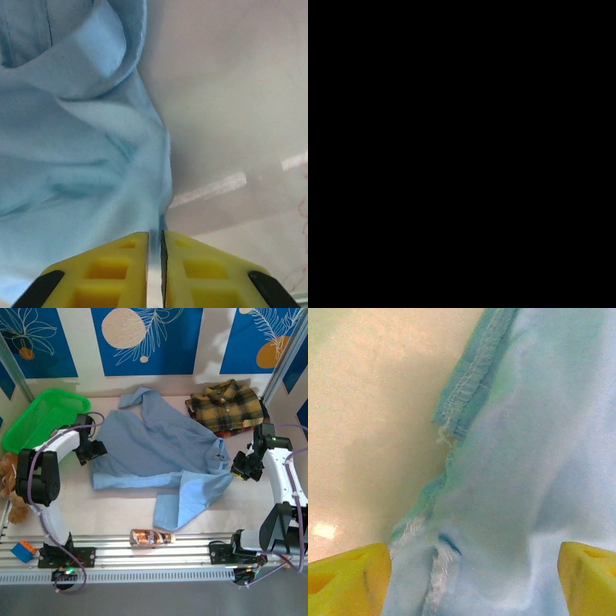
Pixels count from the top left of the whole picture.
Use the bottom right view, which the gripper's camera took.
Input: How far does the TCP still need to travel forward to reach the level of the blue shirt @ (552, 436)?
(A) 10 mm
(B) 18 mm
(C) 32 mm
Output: C
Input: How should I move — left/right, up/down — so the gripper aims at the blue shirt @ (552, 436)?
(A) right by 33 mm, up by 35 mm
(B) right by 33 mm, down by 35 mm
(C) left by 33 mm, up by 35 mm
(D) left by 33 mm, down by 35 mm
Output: A
